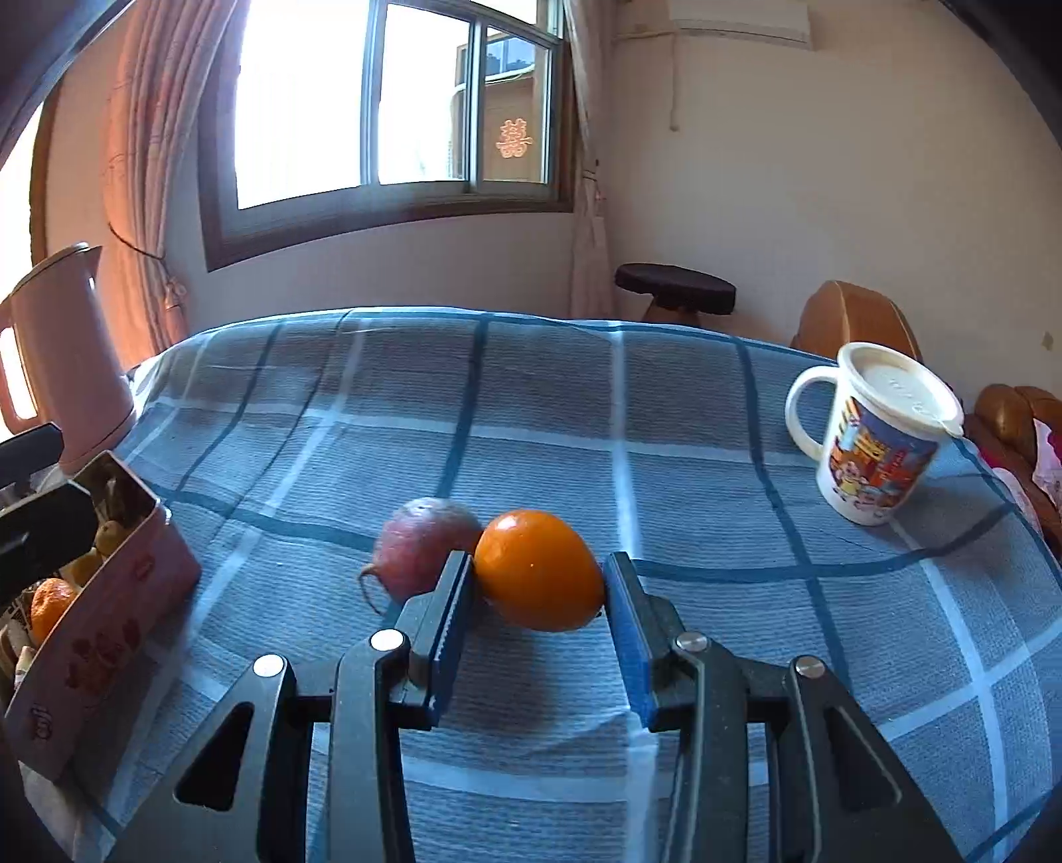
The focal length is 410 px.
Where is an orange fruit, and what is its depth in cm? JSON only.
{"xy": [536, 567], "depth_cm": 10.7}
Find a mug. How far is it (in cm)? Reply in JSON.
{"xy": [875, 471], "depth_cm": 18.6}
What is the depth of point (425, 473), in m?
0.25
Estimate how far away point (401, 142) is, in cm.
115.2
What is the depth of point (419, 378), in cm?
29.7
